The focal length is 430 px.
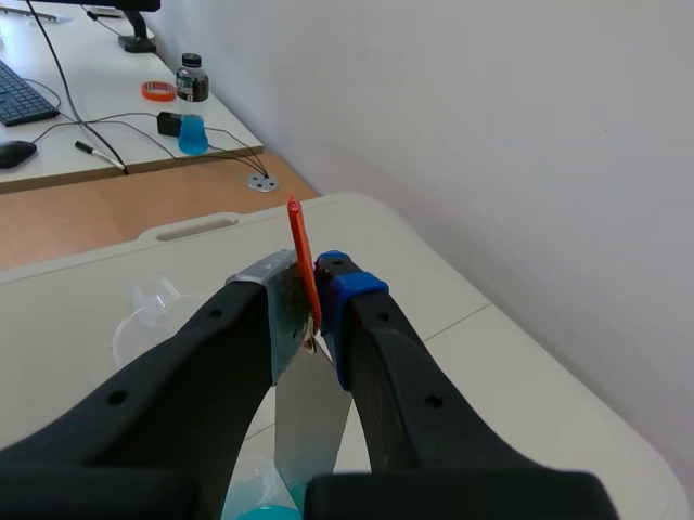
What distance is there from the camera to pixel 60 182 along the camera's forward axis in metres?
0.861

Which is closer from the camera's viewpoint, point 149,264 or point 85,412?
point 85,412

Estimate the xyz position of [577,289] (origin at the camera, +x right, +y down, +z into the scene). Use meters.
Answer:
(0.322, 0.047, 0.603)

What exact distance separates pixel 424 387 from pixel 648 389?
25.47 inches

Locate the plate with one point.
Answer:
(309, 416)

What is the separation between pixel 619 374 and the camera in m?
0.587

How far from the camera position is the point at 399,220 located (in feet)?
2.101

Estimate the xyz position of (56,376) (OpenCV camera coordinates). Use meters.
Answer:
(-0.252, 0.102, 0.357)

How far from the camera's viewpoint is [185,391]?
0.237 feet

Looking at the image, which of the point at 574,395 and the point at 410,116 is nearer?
the point at 574,395

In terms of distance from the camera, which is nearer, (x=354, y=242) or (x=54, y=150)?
(x=354, y=242)

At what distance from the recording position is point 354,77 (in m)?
0.823

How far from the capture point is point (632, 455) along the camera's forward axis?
425 mm

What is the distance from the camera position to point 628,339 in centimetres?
56.7

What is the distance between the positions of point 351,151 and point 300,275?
0.803m

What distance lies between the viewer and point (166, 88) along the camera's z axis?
1212 mm

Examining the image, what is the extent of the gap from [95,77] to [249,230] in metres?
0.990

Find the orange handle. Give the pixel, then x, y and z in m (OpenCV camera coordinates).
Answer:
[301,268], at (-0.014, 0.003, 0.118)

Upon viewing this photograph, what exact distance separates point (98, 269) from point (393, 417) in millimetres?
472
